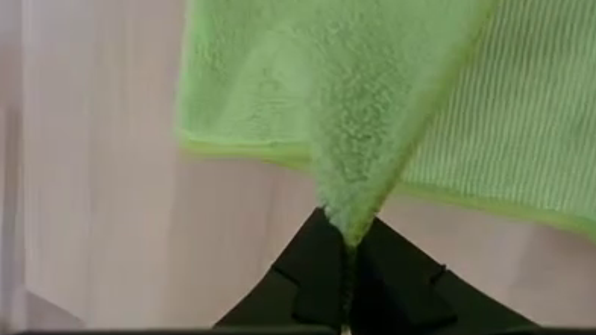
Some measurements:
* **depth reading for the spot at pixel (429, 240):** 18 centimeters
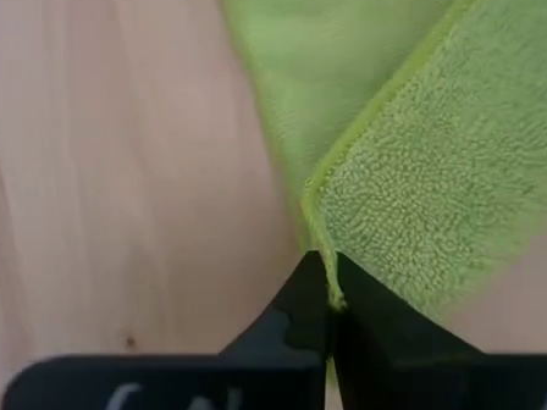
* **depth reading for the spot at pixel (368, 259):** 13 centimeters
